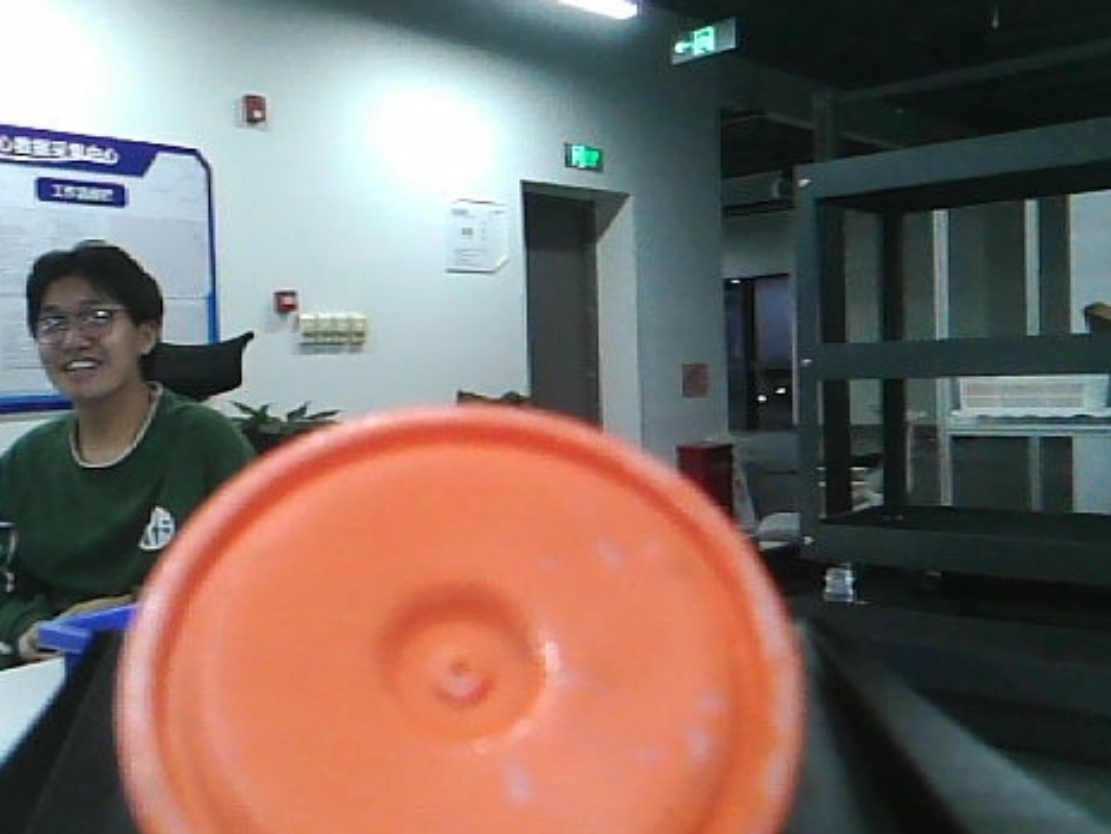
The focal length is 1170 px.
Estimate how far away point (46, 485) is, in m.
1.87
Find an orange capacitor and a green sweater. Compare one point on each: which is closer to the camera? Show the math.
Orange capacitor: at (460, 700), depth ~ 8.2 cm
Green sweater: at (73, 533), depth ~ 183.5 cm
Depths: 8.2 < 183.5
Closer: orange capacitor
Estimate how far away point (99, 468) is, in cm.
183.9
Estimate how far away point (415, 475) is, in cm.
9.2
